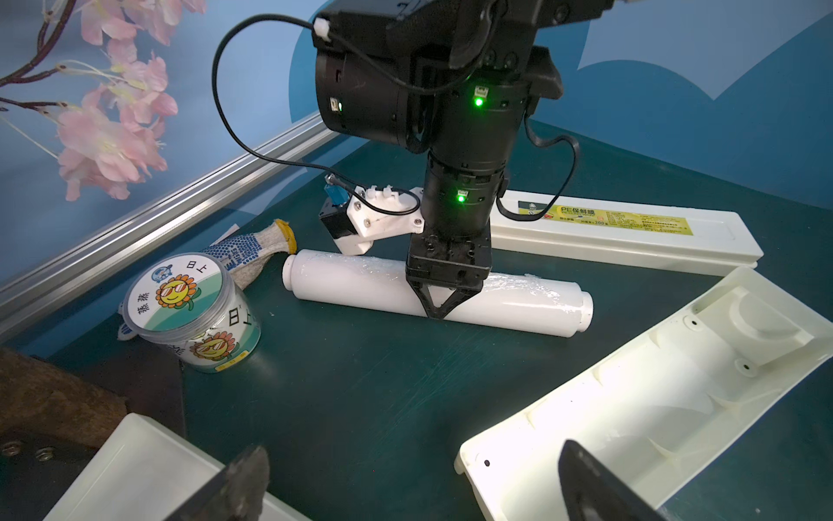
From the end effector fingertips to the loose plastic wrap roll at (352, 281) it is 8.7 in.
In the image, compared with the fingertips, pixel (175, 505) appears lower.
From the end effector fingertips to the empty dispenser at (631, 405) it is 11.0 in.
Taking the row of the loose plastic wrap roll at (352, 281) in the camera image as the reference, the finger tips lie below it.
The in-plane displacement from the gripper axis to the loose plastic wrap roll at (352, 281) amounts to 2.4 in left and 2.0 in down.
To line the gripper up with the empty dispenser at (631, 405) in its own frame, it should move 8.2 in right and 5.3 in down.
